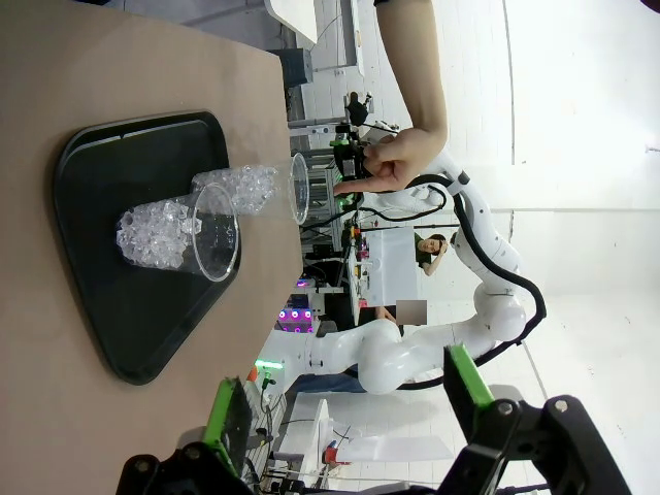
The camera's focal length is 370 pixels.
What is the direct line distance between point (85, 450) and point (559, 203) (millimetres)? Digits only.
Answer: 4491
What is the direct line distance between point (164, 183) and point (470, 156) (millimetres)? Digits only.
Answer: 3816
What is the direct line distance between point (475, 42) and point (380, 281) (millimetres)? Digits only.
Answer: 2653
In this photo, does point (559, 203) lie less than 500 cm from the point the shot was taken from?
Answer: Yes.
